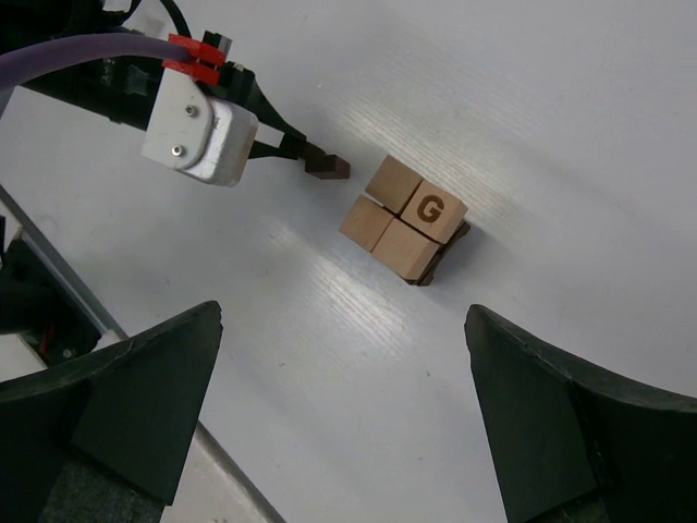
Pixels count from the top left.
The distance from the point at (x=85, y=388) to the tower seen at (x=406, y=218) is 226 mm.
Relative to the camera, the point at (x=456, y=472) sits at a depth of 331 mm.
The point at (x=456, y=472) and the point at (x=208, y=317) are 273 mm apart.
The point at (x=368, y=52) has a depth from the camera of 380 mm.
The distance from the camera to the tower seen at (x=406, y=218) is 282 mm.
